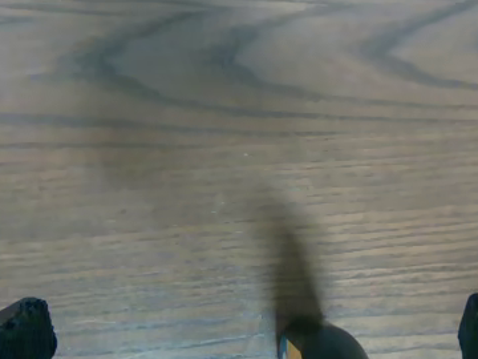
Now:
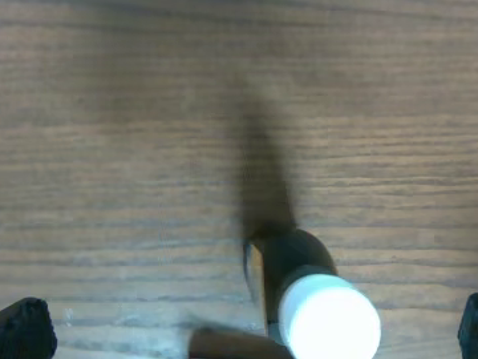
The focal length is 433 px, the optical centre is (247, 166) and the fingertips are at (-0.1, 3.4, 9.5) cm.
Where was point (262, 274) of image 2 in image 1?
out of view
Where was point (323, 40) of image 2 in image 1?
[335, 145]
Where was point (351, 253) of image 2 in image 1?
[376, 341]
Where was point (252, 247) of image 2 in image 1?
[288, 343]
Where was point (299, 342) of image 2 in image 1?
out of view
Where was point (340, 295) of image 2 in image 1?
out of view
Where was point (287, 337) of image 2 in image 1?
out of view
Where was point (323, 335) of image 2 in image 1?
out of view
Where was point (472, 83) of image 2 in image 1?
[469, 175]
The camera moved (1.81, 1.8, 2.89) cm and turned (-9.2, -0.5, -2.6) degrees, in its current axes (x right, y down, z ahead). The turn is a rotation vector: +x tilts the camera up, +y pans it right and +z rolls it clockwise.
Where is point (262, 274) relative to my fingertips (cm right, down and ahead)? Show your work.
In image 1: out of view, so can't triangulate
Depth ≈ 18.9 cm
Right of the camera = (x − centre x) × depth ÷ focal length = (262 − 247) × 18.9 ÷ 433 = 0.7 cm
Down from the camera = (y − centre y) × depth ÷ focal length = (274 − 166) × 18.9 ÷ 433 = 4.7 cm
Offset = (right, down, depth) − fingertips = (0.7, 4.7, 18.9) − (-0.1, 3.4, 9.5) = (0.8, 1.3, 9.4) cm
Between the fingers? no
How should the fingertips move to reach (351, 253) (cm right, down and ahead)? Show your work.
In image 1: (376, 341)
Lens distortion: small, but the parallax is too slight for a reliable depth
Depth ≈ 25.5 cm
Right of the camera = (x − centre x) × depth ÷ focal length = (351 − 247) × 25.5 ÷ 433 = 6.1 cm
Down from the camera = (y − centre y) × depth ÷ focal length = (253 − 166) × 25.5 ÷ 433 = 5.1 cm
Offset = (right, down, depth) − fingertips = (6.1, 5.1, 25.5) − (-0.1, 3.4, 9.5) = (6.2, 1.7, 16.0) cm
Between the fingers? no
